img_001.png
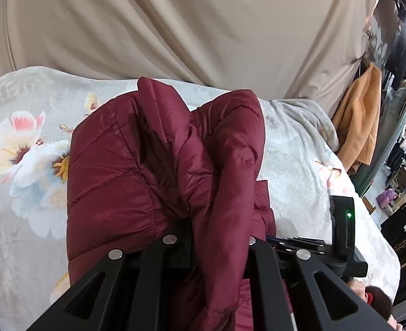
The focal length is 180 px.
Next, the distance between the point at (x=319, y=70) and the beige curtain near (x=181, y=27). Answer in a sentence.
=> Measured point to point, the point at (x=319, y=70) and the beige curtain near (x=181, y=27) are 519 mm apart.
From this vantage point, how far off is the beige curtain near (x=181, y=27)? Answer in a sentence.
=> The camera is separated from the beige curtain near (x=181, y=27) by 340 mm.
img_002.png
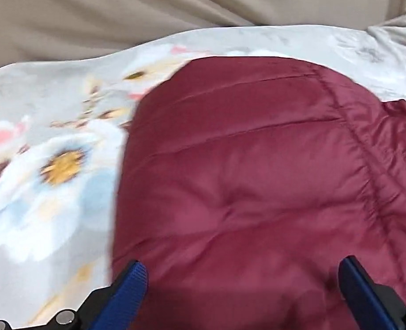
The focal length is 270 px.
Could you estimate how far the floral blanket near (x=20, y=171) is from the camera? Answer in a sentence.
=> The distance between the camera and the floral blanket near (x=20, y=171) comes out to 311 mm.
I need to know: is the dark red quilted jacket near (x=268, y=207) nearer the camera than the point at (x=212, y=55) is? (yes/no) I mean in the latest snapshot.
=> yes
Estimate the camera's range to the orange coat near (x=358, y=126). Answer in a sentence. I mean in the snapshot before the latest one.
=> Seen from the camera, the orange coat near (x=358, y=126) lies at a depth of 519 mm.
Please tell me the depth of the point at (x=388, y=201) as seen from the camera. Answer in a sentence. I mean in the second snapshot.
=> Looking through the camera, the point at (x=388, y=201) is about 132 mm away.
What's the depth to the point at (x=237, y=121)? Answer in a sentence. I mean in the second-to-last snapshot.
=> Along the camera's viewing axis, the point at (x=237, y=121) is 110 mm out.
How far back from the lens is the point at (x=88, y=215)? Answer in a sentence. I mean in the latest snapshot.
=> As far as I can tell, the point at (x=88, y=215) is 251 mm from the camera.
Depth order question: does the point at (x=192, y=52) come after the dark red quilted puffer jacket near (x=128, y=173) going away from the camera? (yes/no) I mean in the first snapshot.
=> yes
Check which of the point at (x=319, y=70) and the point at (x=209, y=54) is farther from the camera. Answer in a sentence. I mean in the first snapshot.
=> Between the point at (x=319, y=70) and the point at (x=209, y=54), the one lying at greater depth is the point at (x=319, y=70).
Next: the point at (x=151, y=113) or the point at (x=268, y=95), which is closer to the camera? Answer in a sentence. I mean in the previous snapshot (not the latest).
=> Of the point at (x=151, y=113) and the point at (x=268, y=95), nearest the camera position is the point at (x=151, y=113).
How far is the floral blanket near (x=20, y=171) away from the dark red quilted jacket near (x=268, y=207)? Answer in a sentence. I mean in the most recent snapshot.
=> The straight-line distance between the floral blanket near (x=20, y=171) and the dark red quilted jacket near (x=268, y=207) is 332 mm.
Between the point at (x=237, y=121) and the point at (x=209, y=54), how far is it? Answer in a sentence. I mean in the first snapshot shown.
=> The distance from the point at (x=209, y=54) to the point at (x=237, y=121) is 426 mm.
